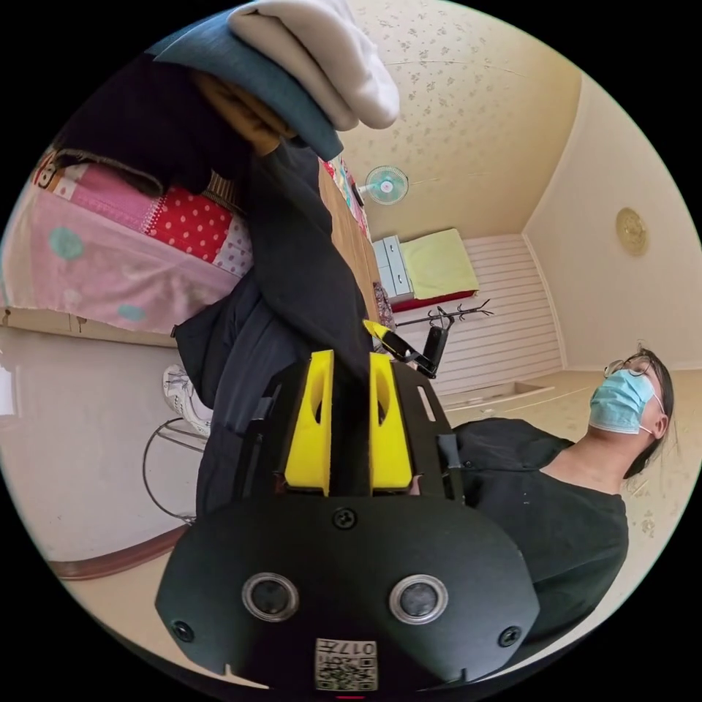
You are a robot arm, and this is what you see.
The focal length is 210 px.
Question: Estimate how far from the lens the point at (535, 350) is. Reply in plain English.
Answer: It's about 3.13 metres away.

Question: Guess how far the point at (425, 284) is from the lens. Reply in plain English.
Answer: That's 3.37 metres.

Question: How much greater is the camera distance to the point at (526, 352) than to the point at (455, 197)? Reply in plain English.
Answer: The point at (526, 352) is farther by 0.81 metres.

